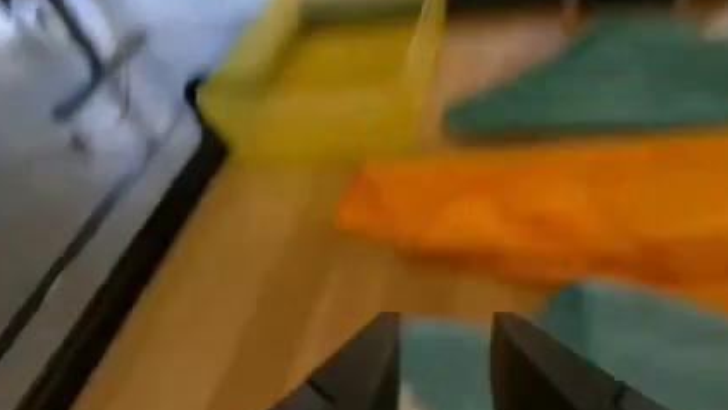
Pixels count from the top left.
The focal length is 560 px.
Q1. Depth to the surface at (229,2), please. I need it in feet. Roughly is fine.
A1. ~11 feet.

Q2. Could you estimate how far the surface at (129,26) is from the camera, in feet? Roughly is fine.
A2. ~11 feet.

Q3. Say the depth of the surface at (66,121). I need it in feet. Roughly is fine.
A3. ~9 feet.

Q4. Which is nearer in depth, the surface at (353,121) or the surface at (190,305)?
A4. The surface at (190,305).

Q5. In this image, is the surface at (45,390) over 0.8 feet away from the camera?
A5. Yes.

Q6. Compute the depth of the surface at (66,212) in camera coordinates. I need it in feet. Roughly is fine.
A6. ~7 feet.

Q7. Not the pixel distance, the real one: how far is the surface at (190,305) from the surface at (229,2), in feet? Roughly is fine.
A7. ~10 feet.

